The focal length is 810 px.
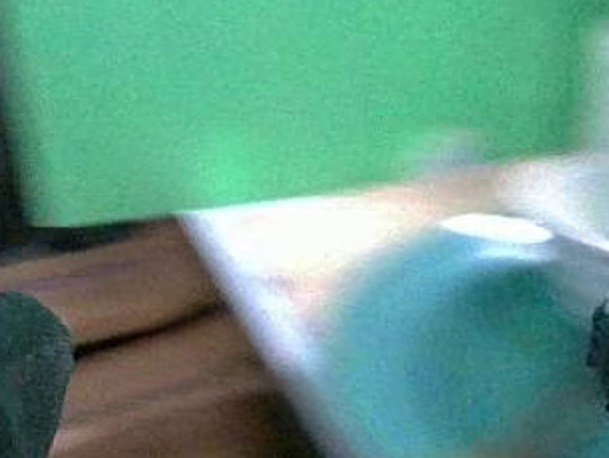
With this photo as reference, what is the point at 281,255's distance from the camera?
0.428 meters

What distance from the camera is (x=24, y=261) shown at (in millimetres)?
860

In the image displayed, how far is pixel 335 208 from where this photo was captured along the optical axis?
1.572 ft

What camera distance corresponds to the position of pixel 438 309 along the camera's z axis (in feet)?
1.120

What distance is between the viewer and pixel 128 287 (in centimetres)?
80.4

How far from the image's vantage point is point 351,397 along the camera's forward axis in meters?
0.288

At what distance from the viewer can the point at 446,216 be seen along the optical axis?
0.459 metres
